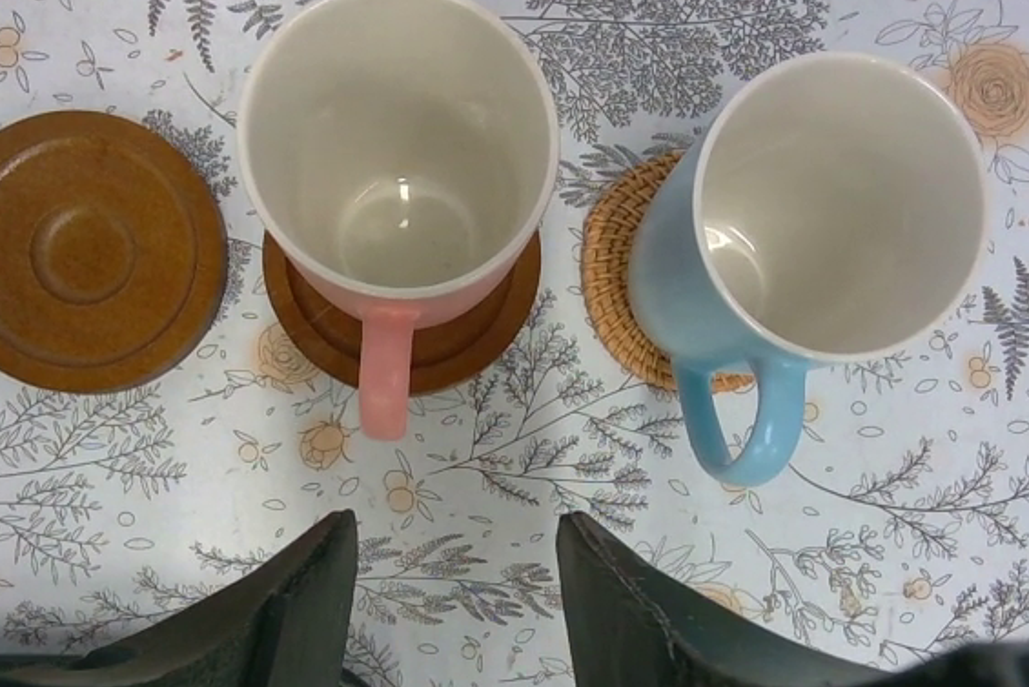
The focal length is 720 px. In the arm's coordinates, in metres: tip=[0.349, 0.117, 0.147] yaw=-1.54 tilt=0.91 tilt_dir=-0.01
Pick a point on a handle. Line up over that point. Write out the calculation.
Handle: at (387, 336)
Going straight down, the gripper lands at: (445, 500)
Error right in the image ≈ -0.018 m
Error up in the image ≈ 0.049 m
Image right, in the arm's axes = (cos(yaw), sin(yaw)) = (cos(-1.54), sin(-1.54)) = (0.031, -1.000)
Image up, in the arm's axes = (-sin(yaw), cos(yaw)) = (1.000, 0.031)
Move = error right × image right + error up × image up = -0.018 × (0.031, -1.000) + 0.049 × (1.000, 0.031) = (0.048, 0.020) m
New position = tip + move = (0.349, 0.117) + (0.048, 0.020) = (0.397, 0.137) m
Distance to move = √(0.048² + 0.020²) = 0.052 m
Lined up to begin with (within 0.02 m)? 0.052 ≥ 0.02, so no
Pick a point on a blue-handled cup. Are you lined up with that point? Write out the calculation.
Blue-handled cup: at (811, 239)
Going straight down, the gripper lands at: (445, 500)
Error right in the image ≈ 0.131 m
Error up in the image ≈ 0.094 m
Image right, in the arm's axes = (cos(yaw), sin(yaw)) = (cos(-1.54), sin(-1.54)) = (0.031, -1.000)
Image up, in the arm's axes = (-sin(yaw), cos(yaw)) = (1.000, 0.031)
Move = error right × image right + error up × image up = 0.131 × (0.031, -1.000) + 0.094 × (1.000, 0.031) = (0.098, -0.128) m
New position = tip + move = (0.349, 0.117) + (0.098, -0.128) = (0.447, -0.011) m
Distance to move = √(0.098² + (-0.128)²) = 0.161 m
Lined up (within 0.02 m)? 0.161 ≥ 0.02, so no
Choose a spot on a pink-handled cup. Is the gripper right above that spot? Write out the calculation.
Pink-handled cup: at (399, 123)
Going straight down, the gripper lands at: (445, 500)
Error right in the image ≈ -0.016 m
Error up in the image ≈ 0.129 m
Image right, in the arm's axes = (cos(yaw), sin(yaw)) = (cos(-1.54), sin(-1.54)) = (0.031, -1.000)
Image up, in the arm's axes = (-sin(yaw), cos(yaw)) = (1.000, 0.031)
Move = error right × image right + error up × image up = -0.016 × (0.031, -1.000) + 0.129 × (1.000, 0.031) = (0.129, 0.020) m
New position = tip + move = (0.349, 0.117) + (0.129, 0.020) = (0.478, 0.137) m
Distance to move = √(0.129² + 0.020²) = 0.131 m
Lined up (within 0.02 m)? 0.131 ≥ 0.02, so no
